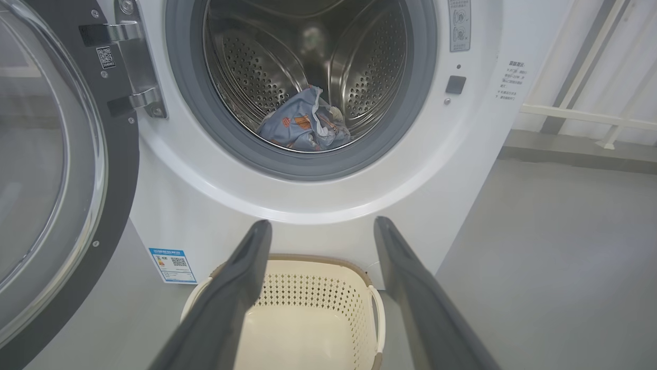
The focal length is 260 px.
### Camera distance of the basket @ x=319, y=295?
A: 50.2cm
B: 33.1cm
A: 50.2cm

### Camera distance of the door @ x=50, y=168?
A: 20.8cm
B: 39.5cm
A: 20.8cm

### Camera distance of the spot at x=253, y=170?
A: 38.5cm
B: 79.3cm
A: 38.5cm

### Camera distance of the spot at x=582, y=80?
A: 53.7cm
B: 109.0cm
B: 109.0cm

